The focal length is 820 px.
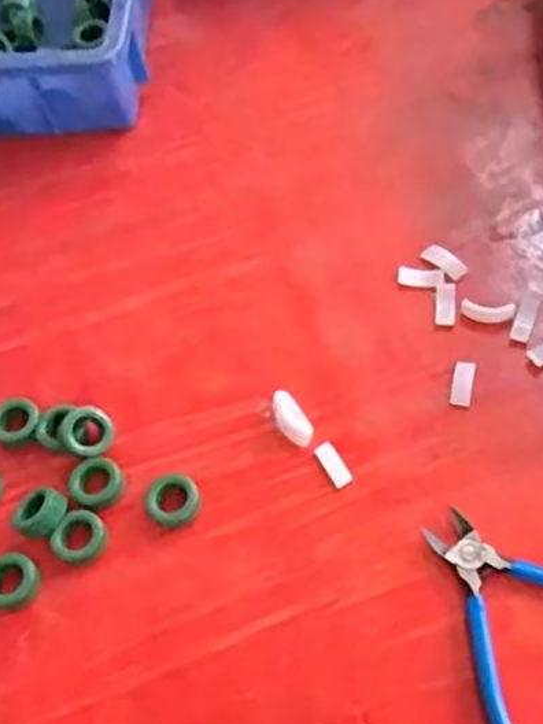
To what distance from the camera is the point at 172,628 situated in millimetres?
461

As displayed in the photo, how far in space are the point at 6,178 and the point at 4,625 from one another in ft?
1.160

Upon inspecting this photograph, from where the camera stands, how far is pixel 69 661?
1.505ft

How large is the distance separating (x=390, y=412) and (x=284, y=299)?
0.378ft

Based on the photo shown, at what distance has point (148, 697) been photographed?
442 millimetres

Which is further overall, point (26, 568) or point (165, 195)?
point (165, 195)

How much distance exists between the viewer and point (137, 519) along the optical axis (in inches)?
19.58

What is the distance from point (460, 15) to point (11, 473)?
19.42 inches

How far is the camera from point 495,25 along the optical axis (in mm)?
668

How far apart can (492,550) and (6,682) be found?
27.5 cm

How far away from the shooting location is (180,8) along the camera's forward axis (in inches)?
29.40

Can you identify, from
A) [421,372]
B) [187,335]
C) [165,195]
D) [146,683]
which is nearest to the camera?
[146,683]

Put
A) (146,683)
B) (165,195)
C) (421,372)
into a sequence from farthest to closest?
(165,195) > (421,372) > (146,683)

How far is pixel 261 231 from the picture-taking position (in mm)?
597

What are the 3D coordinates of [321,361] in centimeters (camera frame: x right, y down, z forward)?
(3.4, 0.1, 53.6)

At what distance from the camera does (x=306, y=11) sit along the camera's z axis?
72.3 centimetres

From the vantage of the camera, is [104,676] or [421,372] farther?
[421,372]

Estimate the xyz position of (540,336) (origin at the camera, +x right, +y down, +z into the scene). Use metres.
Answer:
(0.172, -0.016, 0.507)

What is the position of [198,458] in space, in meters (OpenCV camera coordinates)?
(-0.042, 0.060, 0.510)

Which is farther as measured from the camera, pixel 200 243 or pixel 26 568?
pixel 200 243

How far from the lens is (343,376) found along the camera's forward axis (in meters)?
0.525

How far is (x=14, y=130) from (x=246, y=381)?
297 mm

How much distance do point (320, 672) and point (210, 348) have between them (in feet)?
0.744
